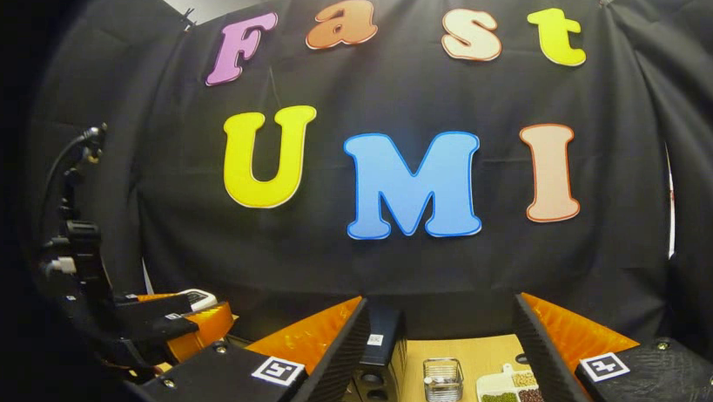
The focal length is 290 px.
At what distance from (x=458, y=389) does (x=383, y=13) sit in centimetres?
116.6

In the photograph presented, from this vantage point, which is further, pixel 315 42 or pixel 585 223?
pixel 315 42

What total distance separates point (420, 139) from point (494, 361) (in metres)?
0.67

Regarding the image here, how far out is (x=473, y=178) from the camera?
669mm

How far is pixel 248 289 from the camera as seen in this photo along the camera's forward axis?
0.81m

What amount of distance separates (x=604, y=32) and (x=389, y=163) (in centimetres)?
99.1

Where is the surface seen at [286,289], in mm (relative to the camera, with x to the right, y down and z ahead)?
(-220, 292, 779)

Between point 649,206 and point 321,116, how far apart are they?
103.1 centimetres

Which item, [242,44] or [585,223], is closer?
[585,223]

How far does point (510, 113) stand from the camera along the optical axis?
25.26 inches

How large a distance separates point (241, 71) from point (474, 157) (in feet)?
2.68

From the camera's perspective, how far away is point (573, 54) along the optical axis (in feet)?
1.90

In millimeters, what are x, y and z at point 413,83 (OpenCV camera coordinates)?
(143, -368, 699)

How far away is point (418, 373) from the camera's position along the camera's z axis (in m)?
0.53

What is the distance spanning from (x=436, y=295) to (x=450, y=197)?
29.9 centimetres

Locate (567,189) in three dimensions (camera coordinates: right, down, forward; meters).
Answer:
(0.564, -0.028, 0.601)

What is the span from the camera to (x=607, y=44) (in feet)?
1.74

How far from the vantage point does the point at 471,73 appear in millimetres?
667

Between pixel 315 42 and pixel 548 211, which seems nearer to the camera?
pixel 548 211

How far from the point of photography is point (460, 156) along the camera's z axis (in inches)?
26.56

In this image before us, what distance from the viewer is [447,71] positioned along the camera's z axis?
681 millimetres
